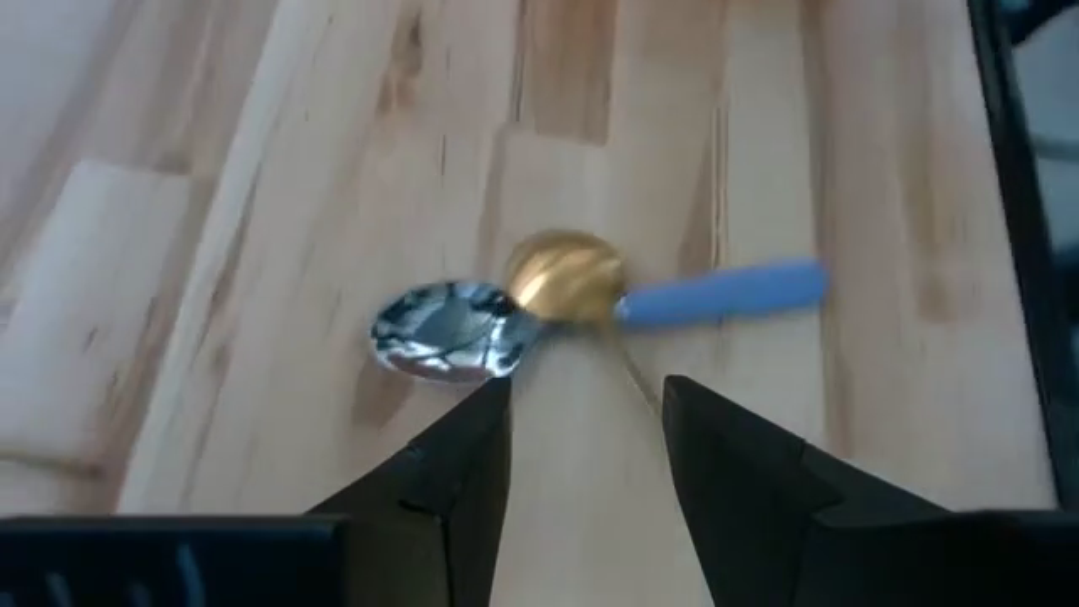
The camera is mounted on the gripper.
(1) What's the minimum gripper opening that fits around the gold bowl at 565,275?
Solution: Approx. 38 millimeters.
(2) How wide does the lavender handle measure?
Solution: Approx. 18 millimeters.
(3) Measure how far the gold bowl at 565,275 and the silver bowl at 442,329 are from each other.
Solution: Approx. 43 millimeters.
